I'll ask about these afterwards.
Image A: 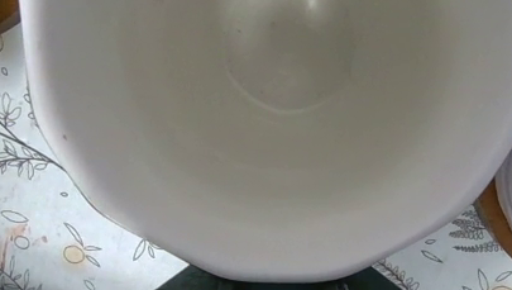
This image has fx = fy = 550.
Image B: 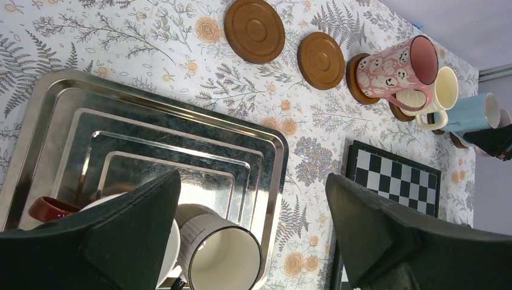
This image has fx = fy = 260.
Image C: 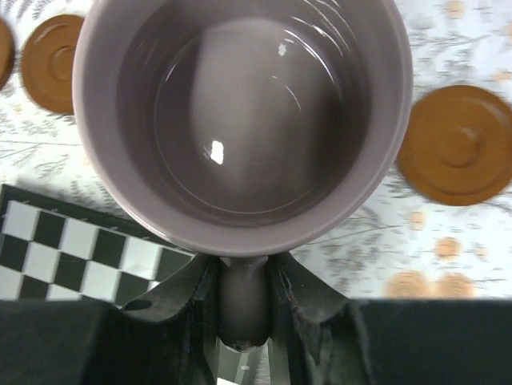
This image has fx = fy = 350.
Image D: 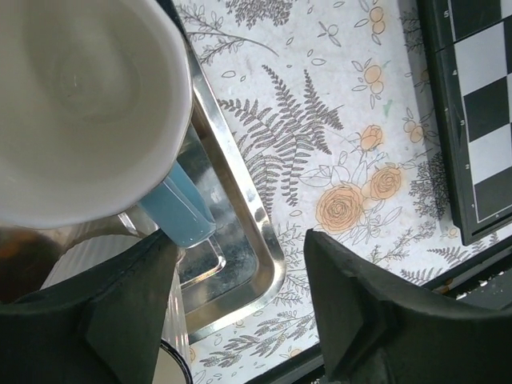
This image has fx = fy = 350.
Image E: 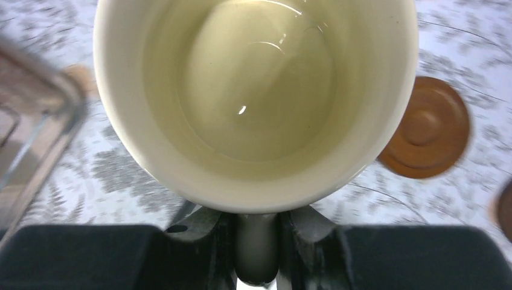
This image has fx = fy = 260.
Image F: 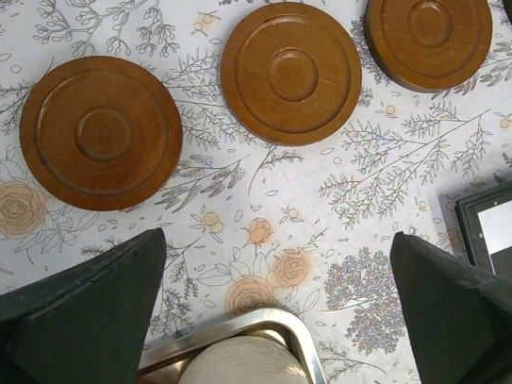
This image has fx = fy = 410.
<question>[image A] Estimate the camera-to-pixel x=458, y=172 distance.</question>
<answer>About 0.087 metres.</answer>
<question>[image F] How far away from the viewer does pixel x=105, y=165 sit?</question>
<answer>About 0.296 metres.</answer>
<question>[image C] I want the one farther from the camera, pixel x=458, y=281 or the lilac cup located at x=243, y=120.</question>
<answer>Pixel x=458, y=281.</answer>
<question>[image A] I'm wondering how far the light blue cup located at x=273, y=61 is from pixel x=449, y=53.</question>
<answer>About 0.042 metres.</answer>
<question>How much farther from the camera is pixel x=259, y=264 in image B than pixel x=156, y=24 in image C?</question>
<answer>0.196 metres.</answer>
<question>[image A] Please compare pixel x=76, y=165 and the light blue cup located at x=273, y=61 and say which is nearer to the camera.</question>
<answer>Pixel x=76, y=165.</answer>
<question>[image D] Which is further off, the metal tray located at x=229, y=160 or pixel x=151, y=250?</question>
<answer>The metal tray located at x=229, y=160.</answer>
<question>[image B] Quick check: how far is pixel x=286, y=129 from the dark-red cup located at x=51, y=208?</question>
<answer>About 0.339 metres.</answer>
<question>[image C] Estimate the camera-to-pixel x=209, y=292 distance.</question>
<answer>About 0.082 metres.</answer>
